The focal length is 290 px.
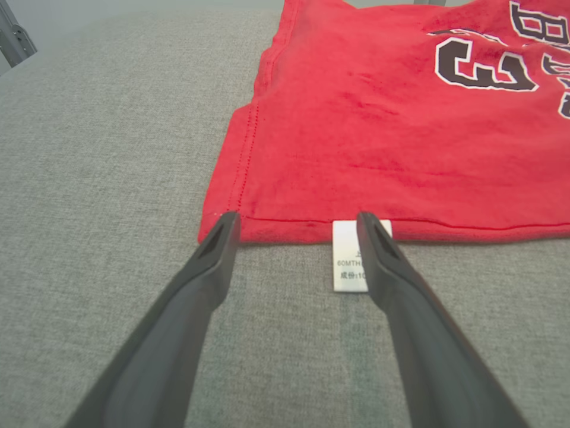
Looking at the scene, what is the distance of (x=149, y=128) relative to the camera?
188mm

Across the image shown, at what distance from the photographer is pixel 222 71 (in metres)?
0.230

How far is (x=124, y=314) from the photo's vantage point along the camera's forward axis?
125mm

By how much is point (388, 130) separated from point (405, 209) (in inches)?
2.18

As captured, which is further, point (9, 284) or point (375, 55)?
point (375, 55)

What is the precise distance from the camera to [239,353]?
0.385 ft

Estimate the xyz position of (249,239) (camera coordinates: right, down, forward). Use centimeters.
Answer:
(-1.6, 1.2, 13.4)

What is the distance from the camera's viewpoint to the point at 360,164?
0.155m

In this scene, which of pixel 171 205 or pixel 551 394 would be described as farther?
pixel 171 205

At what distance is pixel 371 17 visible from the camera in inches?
10.45

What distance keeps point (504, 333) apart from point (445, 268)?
0.109 feet

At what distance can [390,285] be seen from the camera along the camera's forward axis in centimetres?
7.6

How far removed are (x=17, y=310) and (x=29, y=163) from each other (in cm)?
9.7

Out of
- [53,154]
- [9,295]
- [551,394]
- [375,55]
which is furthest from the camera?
[375,55]

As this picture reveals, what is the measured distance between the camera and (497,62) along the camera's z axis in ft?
0.717

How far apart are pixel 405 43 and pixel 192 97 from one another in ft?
0.537

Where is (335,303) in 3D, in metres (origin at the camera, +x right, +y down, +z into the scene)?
(0.022, 0.038, 0.125)

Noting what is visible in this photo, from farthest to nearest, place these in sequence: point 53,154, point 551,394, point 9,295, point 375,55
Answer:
point 375,55 → point 53,154 → point 9,295 → point 551,394

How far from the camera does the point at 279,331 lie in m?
0.121

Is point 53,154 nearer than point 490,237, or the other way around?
point 490,237

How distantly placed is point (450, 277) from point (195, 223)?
12.3 centimetres

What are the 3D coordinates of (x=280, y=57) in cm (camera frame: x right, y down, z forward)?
(-0.3, -11.7, 21.2)

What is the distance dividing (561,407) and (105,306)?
18.7 centimetres
